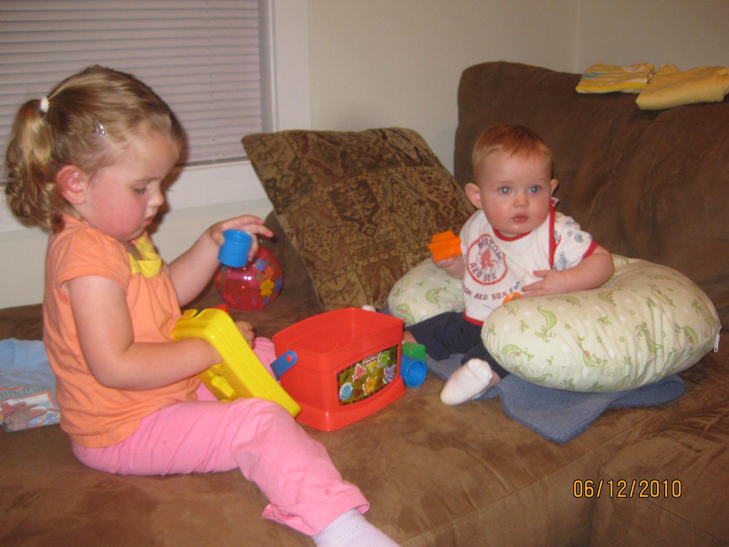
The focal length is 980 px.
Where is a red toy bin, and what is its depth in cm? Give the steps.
Location: (342, 364)
Edges: (292, 397), (403, 324)
Apparent span = √((403 − 292)² + (397 − 324)²) = 133 px
Actual span ≈ 18.9 cm
Depth = focal length × actual span / apparent span = 980 × 18.9 / 133 = 139.3 cm
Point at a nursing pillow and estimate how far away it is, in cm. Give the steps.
Location: (583, 327)
Edges: (391, 310), (717, 336)
Apparent span = √((717 − 391)² + (336 − 310)²) = 327 px
Actual span ≈ 45.7 cm
Depth = focal length × actual span / apparent span = 980 × 45.7 / 327 = 137.0 cm
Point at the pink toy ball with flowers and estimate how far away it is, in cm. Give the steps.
Location: (250, 281)
Edges: (218, 294), (281, 270)
Apparent span = √((281 − 218)² + (294 − 270)²) = 67 px
Actual span ≈ 11.7 cm
Depth = focal length × actual span / apparent span = 980 × 11.7 / 67 = 171.1 cm
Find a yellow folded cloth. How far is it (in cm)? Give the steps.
Location: (614, 78)
Edges: (577, 84), (652, 72)
Apparent span = √((652 − 577)² + (84 − 72)²) = 76 px
Actual span ≈ 13.0 cm
Depth = focal length × actual span / apparent span = 980 × 13.0 / 76 = 167.6 cm
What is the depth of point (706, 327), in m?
1.398
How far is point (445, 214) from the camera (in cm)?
175.3
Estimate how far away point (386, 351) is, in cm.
142.4
